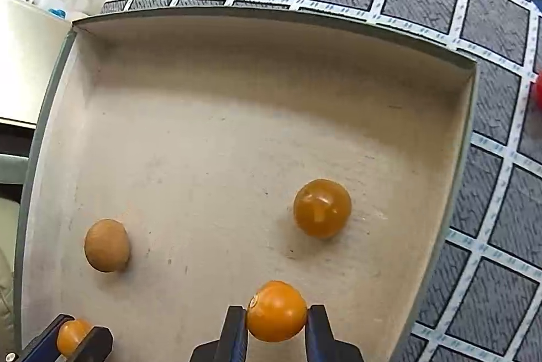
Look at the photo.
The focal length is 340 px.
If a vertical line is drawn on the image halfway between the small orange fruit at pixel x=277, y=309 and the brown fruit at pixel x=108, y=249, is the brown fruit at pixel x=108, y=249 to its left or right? Left
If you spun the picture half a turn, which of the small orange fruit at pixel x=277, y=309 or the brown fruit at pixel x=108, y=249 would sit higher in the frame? The small orange fruit
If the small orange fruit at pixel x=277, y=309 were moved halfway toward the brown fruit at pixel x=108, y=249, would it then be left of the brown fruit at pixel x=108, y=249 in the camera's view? No
